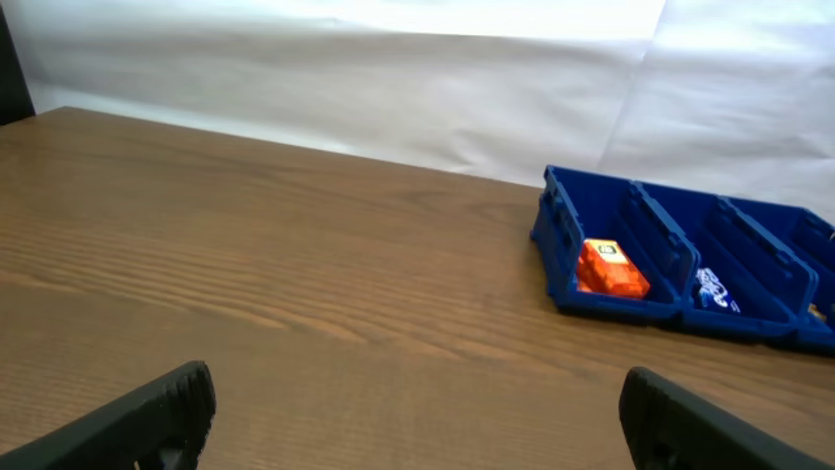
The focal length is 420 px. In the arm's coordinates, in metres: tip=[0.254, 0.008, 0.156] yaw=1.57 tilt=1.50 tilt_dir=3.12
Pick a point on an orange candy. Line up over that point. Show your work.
Orange candy: pixel (611, 266)
Spot straight below the gripper: below the picture
Gap right in the picture ≈ 0.184 m
Gap up in the picture ≈ 0.254 m
Picture right, in the arm's axes = (cos(yaw), sin(yaw)) = (cos(1.57), sin(1.57)) = (0.001, 1.000)
Picture up, in the arm's axes = (-sin(yaw), cos(yaw)) = (-1.000, 0.001)
Move = gap right × picture right + gap up × picture up = 0.184 × (0.001, 1.000) + 0.254 × (-1.000, 0.001) = (-0.254, 0.184) m
Goal = tip + move = (0.254, 0.008) + (-0.254, 0.184) = (0.000, 0.192) m
Distance to move = √((-0.254)² + 0.184²) = 0.314 m
Lined up before the move (within 0.02 m)? 0.314 ≥ 0.02, so no
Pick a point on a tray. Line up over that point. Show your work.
Tray: pixel (637, 213)
Spot straight below the gripper: below the picture
Gap right in the picture ≈ 0.232 m
Gap up in the picture ≈ 0.333 m
Picture right, in the arm's axes = (cos(yaw), sin(yaw)) = (cos(1.57), sin(1.57)) = (0.001, 1.000)
Picture up, in the arm's axes = (-sin(yaw), cos(yaw)) = (-1.000, 0.001)
Move = gap right × picture right + gap up × picture up = 0.232 × (0.001, 1.000) + 0.333 × (-1.000, 0.001) = (-0.333, 0.232) m
Goal = tip + move = (0.254, 0.008) + (-0.333, 0.232) = (-0.079, 0.240) m
Distance to move = √((-0.333)² + 0.232²) = 0.406 m
Lined up before the move (within 0.02 m)? 0.406 ≥ 0.02, so no
